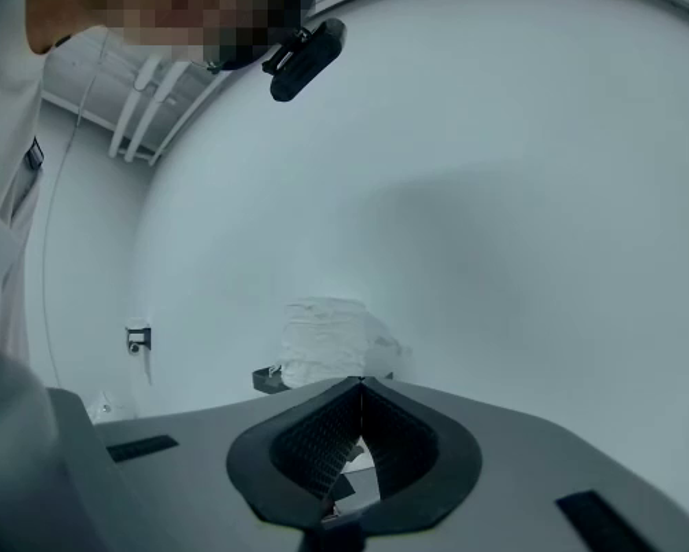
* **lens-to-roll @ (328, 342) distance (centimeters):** 21.2
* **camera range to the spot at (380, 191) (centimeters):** 30.4
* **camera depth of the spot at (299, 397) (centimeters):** 8.5
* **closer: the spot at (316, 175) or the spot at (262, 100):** spot at (316, 175)
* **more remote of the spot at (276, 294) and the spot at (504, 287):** spot at (276, 294)
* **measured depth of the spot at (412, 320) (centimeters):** 25.3
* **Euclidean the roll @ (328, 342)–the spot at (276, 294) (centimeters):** 19.7
